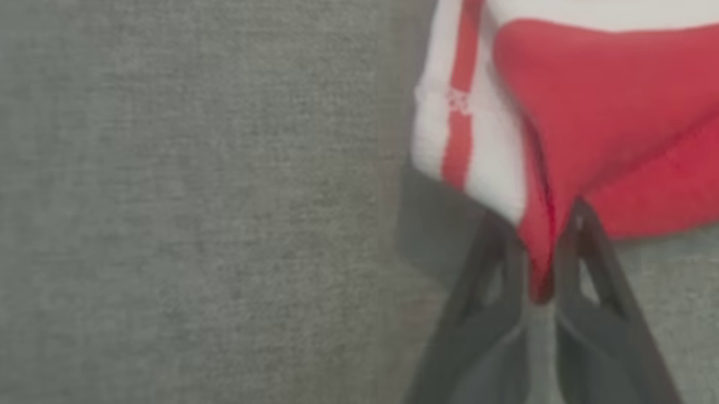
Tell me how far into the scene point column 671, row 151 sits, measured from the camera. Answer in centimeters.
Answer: 12.1 centimeters
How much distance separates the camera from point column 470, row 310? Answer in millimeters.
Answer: 84 millimeters
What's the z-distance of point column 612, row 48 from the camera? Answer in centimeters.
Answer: 11.3 centimeters
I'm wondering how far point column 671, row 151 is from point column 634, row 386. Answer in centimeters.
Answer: 6.9 centimeters
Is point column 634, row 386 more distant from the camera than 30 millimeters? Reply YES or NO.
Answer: YES
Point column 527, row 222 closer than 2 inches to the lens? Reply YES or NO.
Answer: NO
